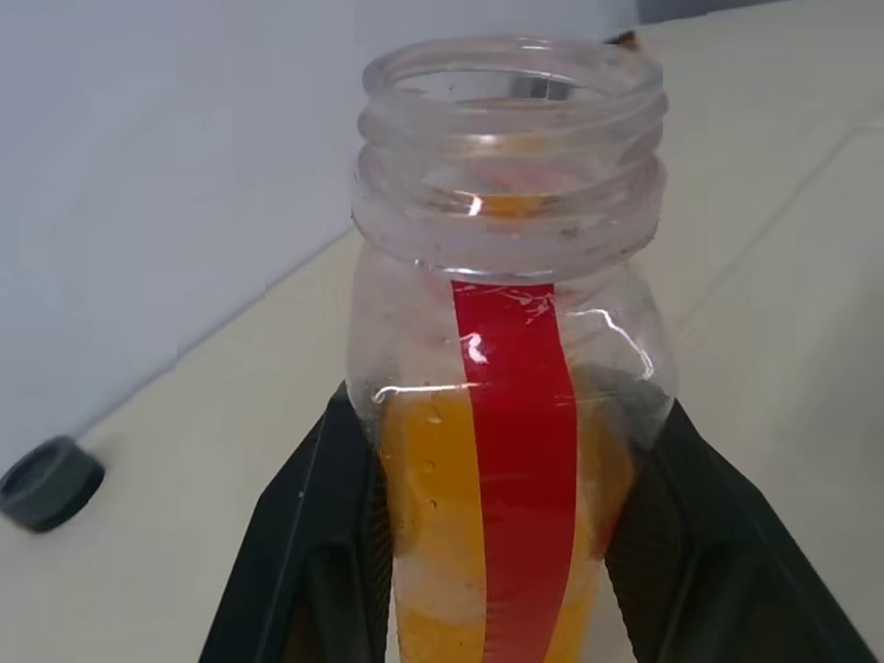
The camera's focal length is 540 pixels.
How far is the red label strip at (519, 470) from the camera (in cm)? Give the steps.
Actual size: about 1.1 cm
Opposite edges: (479, 474), (576, 466)
Size in the image = sqrt((576 - 479)^2 + (474 - 466)^2) = 97 px
Distance = focal length * actual size / size in the image = 540 * 1.1 / 97 = 6.1 cm
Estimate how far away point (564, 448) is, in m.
0.06
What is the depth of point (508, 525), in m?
0.06
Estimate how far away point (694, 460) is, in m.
0.07
